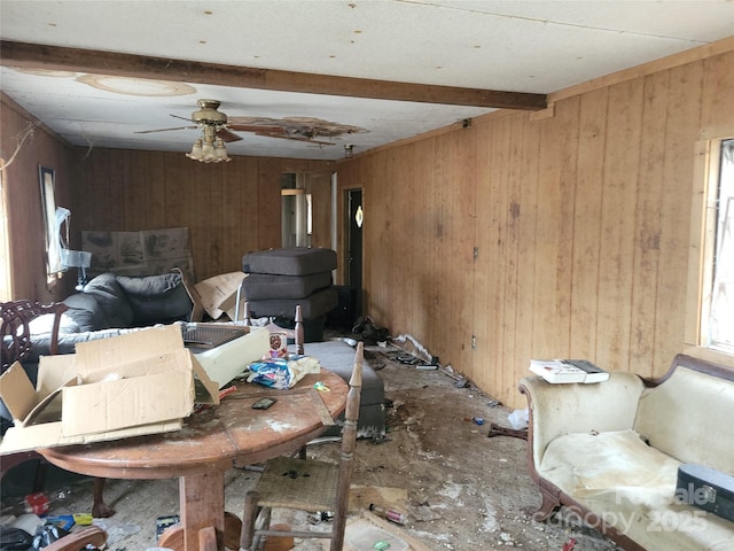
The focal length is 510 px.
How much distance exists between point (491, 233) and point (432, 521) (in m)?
2.36

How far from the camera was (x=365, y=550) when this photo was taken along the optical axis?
2.24 meters

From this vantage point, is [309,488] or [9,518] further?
[9,518]

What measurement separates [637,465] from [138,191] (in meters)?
6.57

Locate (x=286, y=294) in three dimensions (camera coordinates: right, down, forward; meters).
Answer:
(-0.77, 0.18, 4.84)

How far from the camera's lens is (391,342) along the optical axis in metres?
6.07

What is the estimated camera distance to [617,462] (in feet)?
7.55

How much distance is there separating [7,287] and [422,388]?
3.23 meters

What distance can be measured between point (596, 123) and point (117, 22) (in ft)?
8.69

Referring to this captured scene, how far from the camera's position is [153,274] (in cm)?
680

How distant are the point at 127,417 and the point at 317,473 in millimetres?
791

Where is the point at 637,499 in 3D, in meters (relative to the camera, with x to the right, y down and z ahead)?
(1.07, 0.89, 2.02)

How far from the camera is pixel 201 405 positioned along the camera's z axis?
76.9 inches

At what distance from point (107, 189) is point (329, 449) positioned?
205 inches

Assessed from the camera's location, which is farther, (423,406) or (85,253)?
(85,253)

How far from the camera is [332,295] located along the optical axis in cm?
547

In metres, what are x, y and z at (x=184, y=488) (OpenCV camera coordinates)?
(-0.66, 0.77, 1.85)

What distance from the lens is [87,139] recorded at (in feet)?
19.2

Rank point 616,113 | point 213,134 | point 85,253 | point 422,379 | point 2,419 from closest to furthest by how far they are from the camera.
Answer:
1. point 2,419
2. point 616,113
3. point 213,134
4. point 422,379
5. point 85,253

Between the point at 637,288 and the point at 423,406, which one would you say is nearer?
the point at 637,288

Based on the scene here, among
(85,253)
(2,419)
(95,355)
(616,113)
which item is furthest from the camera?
(85,253)

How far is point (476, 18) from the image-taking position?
83.4 inches

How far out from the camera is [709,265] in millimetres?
2479
